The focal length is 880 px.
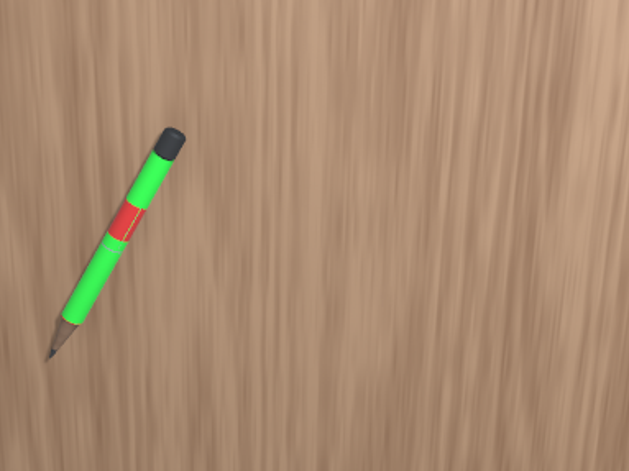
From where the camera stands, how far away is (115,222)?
0.339 metres

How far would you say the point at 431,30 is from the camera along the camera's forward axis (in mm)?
317

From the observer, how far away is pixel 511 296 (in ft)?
1.129

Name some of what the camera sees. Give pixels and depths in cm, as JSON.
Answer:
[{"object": "pen", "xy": [119, 233], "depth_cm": 33.9}]

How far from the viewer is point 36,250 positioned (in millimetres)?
353

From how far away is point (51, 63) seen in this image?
33.1cm
